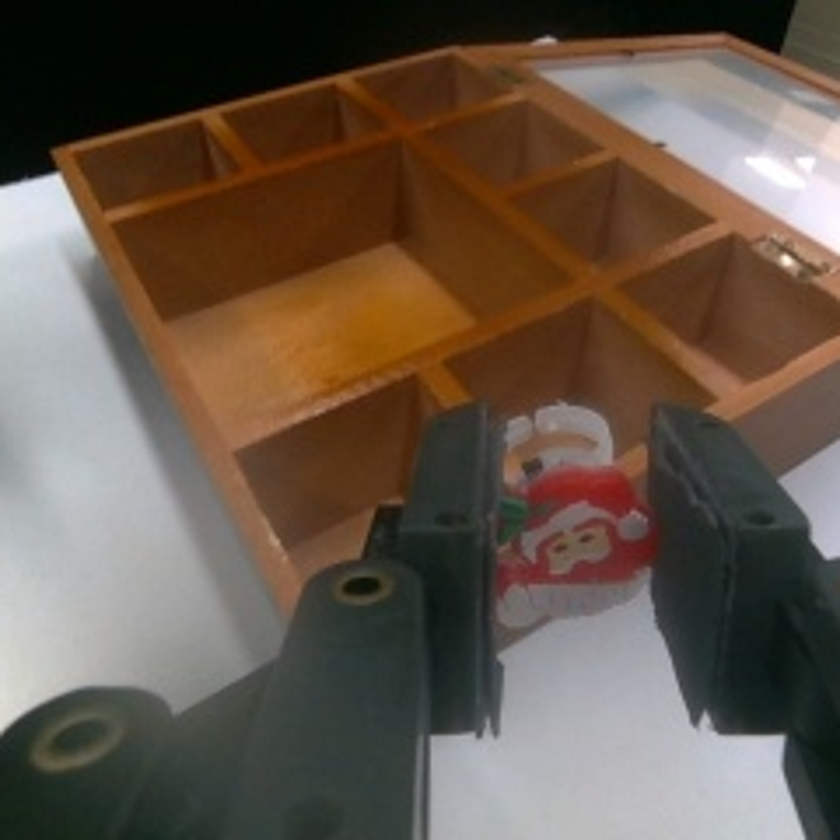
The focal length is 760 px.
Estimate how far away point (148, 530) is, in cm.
23.8
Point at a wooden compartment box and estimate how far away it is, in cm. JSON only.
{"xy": [404, 236], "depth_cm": 34.0}
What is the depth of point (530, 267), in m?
0.26
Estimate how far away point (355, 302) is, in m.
0.31
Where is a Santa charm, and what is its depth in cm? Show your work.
Pixel: (579, 540)
Edges: (516, 516), (649, 516)
Apparent size = 649 − 516 = 133 px
Real size ≈ 1.6 cm
Depth = focal length × real size / apparent size = 760 × 1.6 / 133 = 9.1 cm
